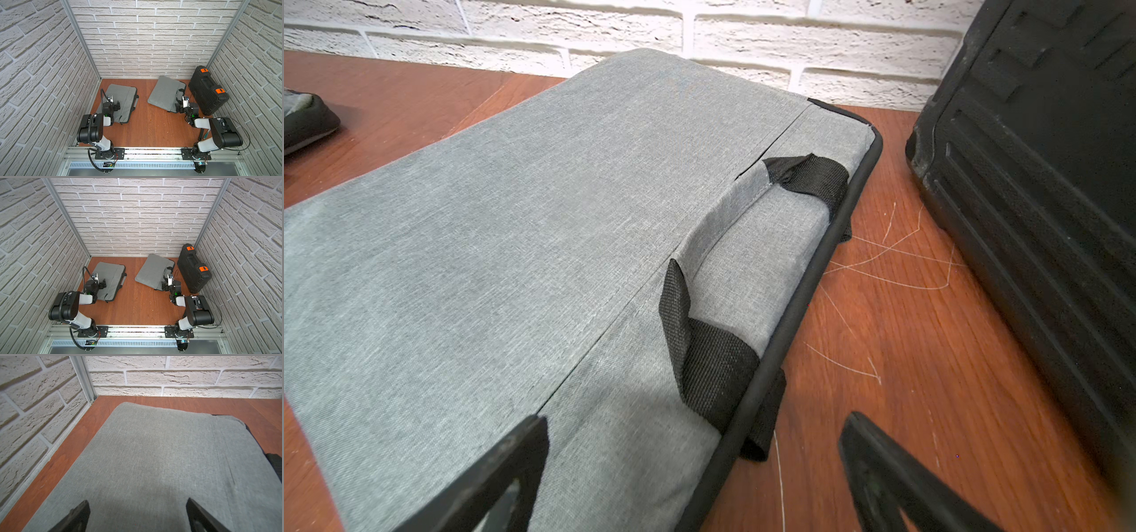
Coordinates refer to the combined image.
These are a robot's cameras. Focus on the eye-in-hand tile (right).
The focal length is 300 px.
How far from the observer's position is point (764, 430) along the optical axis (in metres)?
0.129

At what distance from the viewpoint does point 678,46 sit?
374mm

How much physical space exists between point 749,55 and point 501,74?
316 mm

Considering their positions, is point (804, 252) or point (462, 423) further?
point (804, 252)

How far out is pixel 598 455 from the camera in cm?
11.5

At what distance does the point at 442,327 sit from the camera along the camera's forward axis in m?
0.135

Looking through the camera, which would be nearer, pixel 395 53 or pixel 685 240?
pixel 685 240

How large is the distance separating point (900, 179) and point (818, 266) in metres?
0.153

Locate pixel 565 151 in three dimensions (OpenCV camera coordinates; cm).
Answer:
(-9.9, -7.7, 21.8)

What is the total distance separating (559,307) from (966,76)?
11.48 inches

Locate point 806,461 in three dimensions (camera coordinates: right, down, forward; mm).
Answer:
(50, 86, 140)

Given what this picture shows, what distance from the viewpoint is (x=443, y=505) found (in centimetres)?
6.2

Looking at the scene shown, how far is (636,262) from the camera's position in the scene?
0.528ft

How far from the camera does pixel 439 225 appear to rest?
171mm

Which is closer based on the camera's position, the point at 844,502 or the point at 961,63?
the point at 844,502

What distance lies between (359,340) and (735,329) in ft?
0.551

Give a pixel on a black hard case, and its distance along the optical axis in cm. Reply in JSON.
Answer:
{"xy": [1044, 161], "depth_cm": 15.9}

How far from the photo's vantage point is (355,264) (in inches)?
6.17
